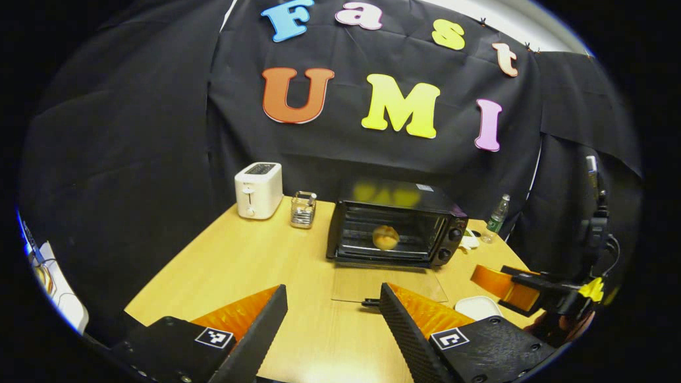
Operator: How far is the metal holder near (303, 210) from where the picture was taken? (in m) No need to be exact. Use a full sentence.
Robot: From where the picture was taken, the metal holder near (303, 210) is about 0.63 meters away.
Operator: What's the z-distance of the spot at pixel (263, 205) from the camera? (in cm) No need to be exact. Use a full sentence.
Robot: The estimated depth of the spot at pixel (263, 205) from the camera is 62 centimeters.
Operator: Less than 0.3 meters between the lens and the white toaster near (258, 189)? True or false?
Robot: False
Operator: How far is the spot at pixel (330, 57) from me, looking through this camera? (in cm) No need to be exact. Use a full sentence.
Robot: The estimated depth of the spot at pixel (330, 57) from the camera is 72 centimeters.
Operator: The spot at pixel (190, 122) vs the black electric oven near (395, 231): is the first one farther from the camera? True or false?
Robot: True
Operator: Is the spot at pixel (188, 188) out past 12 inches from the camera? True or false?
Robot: True
